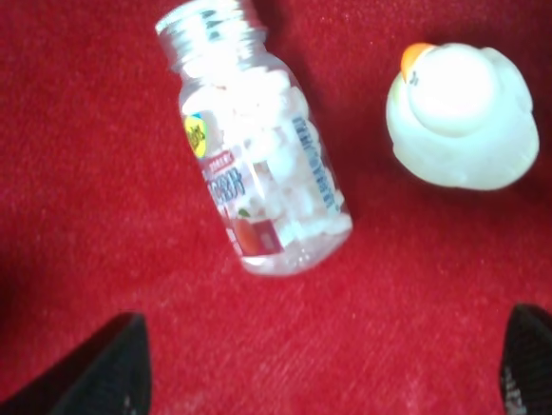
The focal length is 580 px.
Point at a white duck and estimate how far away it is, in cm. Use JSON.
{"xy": [463, 117], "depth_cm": 16.6}
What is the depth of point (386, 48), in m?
0.20
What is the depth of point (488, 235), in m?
0.21
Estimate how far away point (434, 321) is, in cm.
21.4
